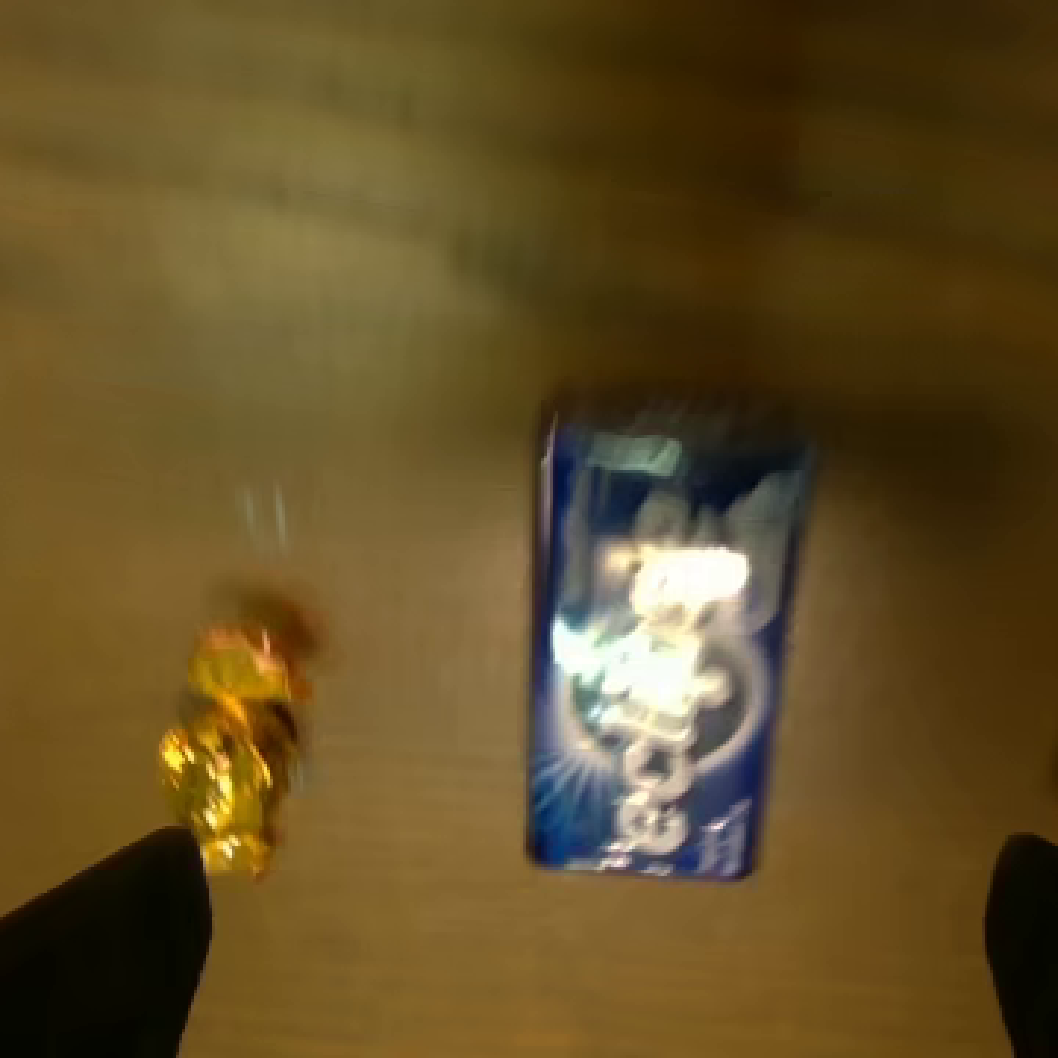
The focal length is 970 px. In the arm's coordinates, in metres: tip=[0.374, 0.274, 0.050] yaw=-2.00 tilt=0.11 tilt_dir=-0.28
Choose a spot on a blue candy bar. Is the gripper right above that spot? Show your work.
Blue candy bar: at (671, 639)
Going straight down, the gripper lands at: (617, 639)
Gap right in the picture: about 0.009 m
Gap up in the picture: about 0.001 m
Picture right, in the arm's axes = (cos(yaw), sin(yaw)) = (cos(-2.00), sin(-2.00)) = (-0.416, -0.909)
Picture up, in the arm's axes = (-sin(yaw), cos(yaw)) = (0.909, -0.416)
Move = gap right * picture right + gap up * picture up = 0.009 * (-0.416, -0.909) + 0.001 * (0.909, -0.416) = (-0.003, -0.009) m
New position = tip + move = (0.374, 0.274) + (-0.003, -0.009) = (0.371, 0.265) m
Distance to move = sqrt((-0.003)^2 + (-0.009)^2) = 0.009 m
Lined up (within 0.02 m)? 0.009 < 0.02, so yes
